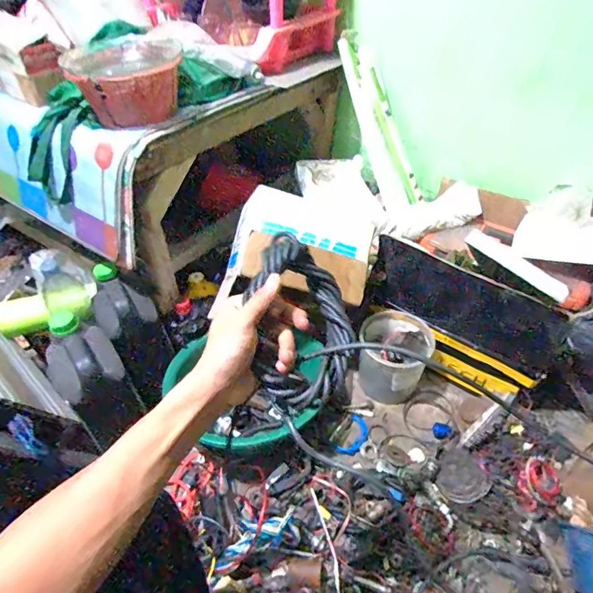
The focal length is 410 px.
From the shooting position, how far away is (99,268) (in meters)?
0.929

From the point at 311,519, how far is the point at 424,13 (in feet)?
3.683

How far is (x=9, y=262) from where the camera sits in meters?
1.307

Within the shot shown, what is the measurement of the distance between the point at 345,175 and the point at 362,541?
93.2 cm

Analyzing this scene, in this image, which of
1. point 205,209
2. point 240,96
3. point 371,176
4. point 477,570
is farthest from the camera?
point 371,176

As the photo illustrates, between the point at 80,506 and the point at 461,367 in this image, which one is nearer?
the point at 80,506

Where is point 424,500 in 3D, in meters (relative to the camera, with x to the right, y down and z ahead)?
(0.261, 0.415, 0.828)

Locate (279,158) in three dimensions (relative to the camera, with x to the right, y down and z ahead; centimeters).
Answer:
(-4.5, -37.1, 109.4)

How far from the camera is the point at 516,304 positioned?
92.9cm

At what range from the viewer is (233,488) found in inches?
32.84

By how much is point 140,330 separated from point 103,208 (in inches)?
10.91

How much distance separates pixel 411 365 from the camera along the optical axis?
3.093ft

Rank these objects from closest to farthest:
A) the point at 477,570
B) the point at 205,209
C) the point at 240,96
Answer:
the point at 477,570 → the point at 240,96 → the point at 205,209

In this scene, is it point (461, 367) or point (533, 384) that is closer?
point (533, 384)

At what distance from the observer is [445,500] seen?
0.823 m

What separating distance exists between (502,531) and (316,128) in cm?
103.0

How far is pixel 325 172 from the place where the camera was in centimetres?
120.2

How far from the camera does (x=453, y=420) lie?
95.8cm

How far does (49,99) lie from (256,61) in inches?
17.11

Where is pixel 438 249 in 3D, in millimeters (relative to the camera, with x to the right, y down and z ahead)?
(364, -120, 1043)

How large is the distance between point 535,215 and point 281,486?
85.1 cm

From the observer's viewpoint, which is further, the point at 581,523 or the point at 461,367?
the point at 461,367

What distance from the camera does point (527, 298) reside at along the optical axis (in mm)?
915
